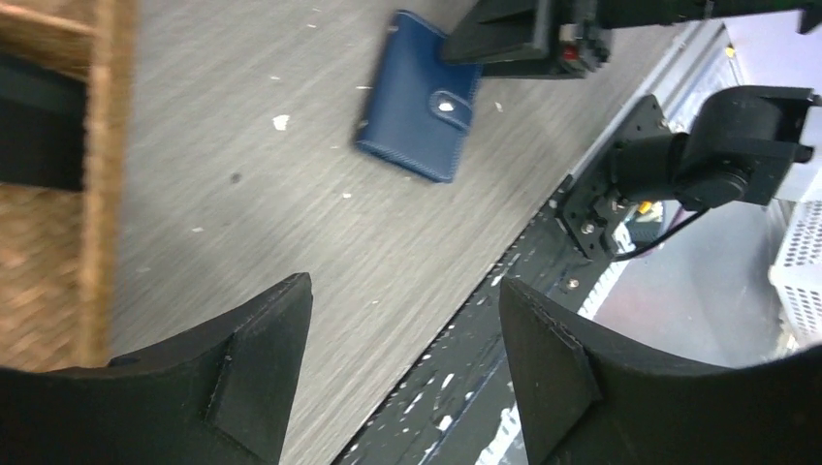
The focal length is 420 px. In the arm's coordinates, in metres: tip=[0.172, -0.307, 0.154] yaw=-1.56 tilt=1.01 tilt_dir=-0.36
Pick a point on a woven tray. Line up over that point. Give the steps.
Woven tray: at (73, 34)
Spot straight below the gripper: (295, 268)
Offset right in the picture ~ -0.108 m
Offset up in the picture ~ 0.099 m
Picture right, in the arm's axes = (cos(yaw), sin(yaw)) = (cos(-1.56), sin(-1.56)) = (0.011, -1.000)
Picture up, in the arm's axes = (-sin(yaw), cos(yaw)) = (1.000, 0.011)
Move = offset right * picture right + offset up * picture up = -0.108 * (0.011, -1.000) + 0.099 * (1.000, 0.011) = (0.098, 0.109) m
Goal = tip + move = (0.172, -0.307) + (0.098, 0.109) = (0.270, -0.198) m
Distance to move = sqrt(0.098**2 + 0.109**2) = 0.147 m
Lined up before moving (within 0.02 m)? 0.147 >= 0.02, so no
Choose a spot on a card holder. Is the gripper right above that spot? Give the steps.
Card holder: at (415, 125)
Spot straight below the gripper: (295, 268)
Offset right in the picture ~ 0.076 m
Offset up in the picture ~ 0.100 m
Picture right, in the arm's axes = (cos(yaw), sin(yaw)) = (cos(-1.56), sin(-1.56)) = (0.011, -1.000)
Picture up, in the arm's axes = (-sin(yaw), cos(yaw)) = (1.000, 0.011)
Move = offset right * picture right + offset up * picture up = 0.076 * (0.011, -1.000) + 0.100 * (1.000, 0.011) = (0.101, -0.075) m
Goal = tip + move = (0.172, -0.307) + (0.101, -0.075) = (0.273, -0.382) m
Distance to move = sqrt(0.101**2 + (-0.075)**2) = 0.126 m
Lined up (within 0.02 m)? 0.126 >= 0.02, so no
